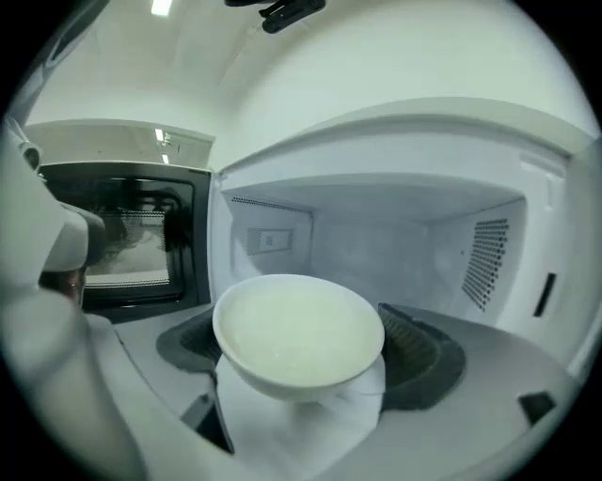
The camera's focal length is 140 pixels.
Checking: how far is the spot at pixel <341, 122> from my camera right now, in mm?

63

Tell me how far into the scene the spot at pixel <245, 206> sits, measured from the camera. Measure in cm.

21.4

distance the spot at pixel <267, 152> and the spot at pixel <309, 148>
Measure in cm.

4.5

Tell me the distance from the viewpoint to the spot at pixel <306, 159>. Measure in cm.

8.3

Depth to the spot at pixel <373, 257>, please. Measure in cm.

29.3

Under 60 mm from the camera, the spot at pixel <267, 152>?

no

